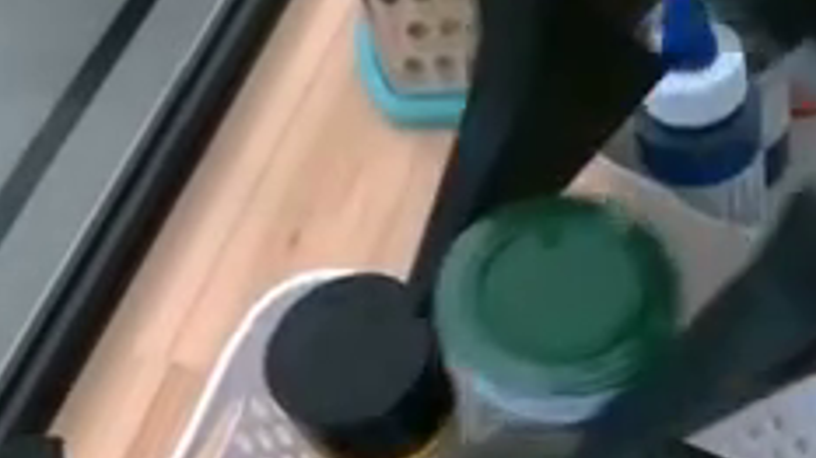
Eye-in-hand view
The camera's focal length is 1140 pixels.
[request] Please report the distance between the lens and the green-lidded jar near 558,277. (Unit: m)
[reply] Roughly 0.213 meters
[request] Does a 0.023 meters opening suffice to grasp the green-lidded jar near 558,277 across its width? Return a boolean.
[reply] False
